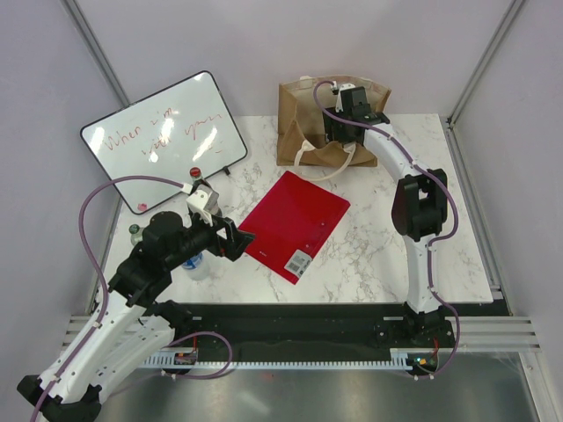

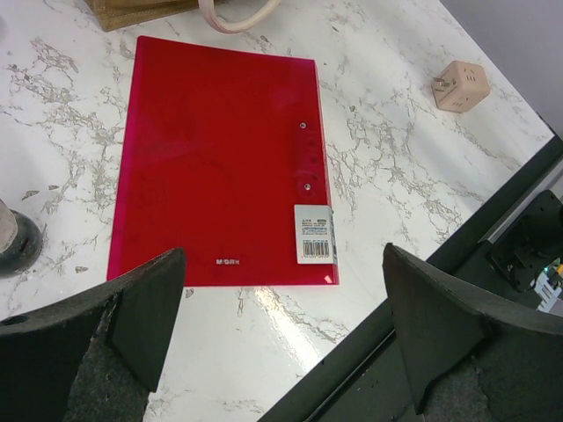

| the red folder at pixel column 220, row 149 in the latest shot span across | 24.0 centimetres |
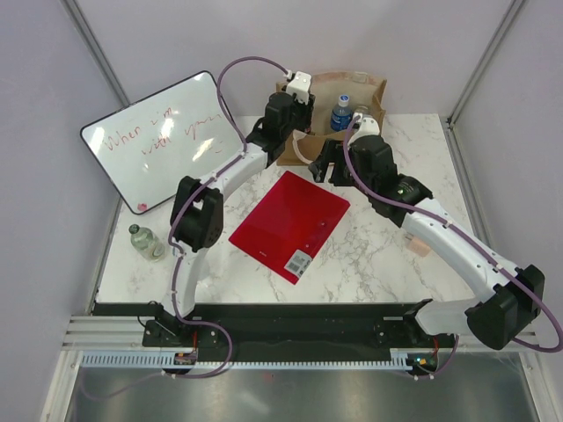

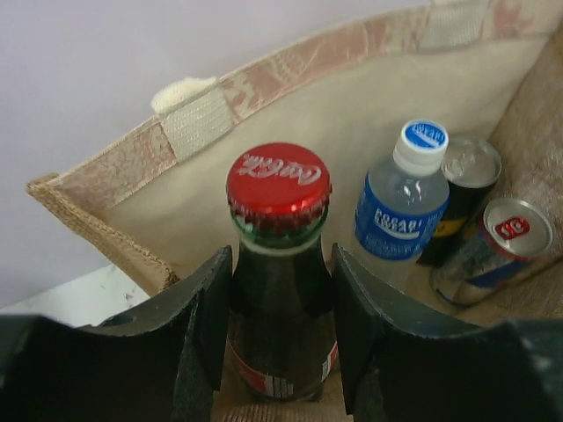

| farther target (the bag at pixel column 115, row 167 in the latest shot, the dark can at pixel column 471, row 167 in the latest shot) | the dark can |
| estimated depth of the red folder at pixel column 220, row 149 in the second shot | 41.0 centimetres |
